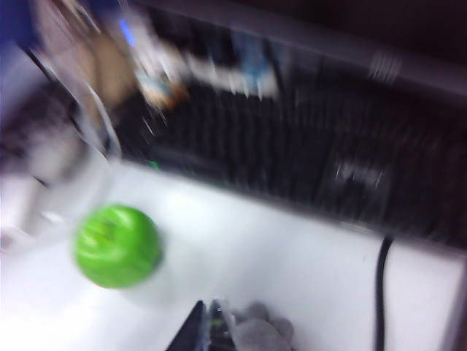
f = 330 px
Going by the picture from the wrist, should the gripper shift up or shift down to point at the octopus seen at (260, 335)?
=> down
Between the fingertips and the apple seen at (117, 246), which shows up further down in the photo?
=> the fingertips
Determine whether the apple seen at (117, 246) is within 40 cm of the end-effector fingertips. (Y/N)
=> Y
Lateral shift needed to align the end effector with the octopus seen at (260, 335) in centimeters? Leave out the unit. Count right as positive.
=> 2.6
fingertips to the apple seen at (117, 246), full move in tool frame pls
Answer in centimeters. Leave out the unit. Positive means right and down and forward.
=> (-10.6, 13.6, 16.4)
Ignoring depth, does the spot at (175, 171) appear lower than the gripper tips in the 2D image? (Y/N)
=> N
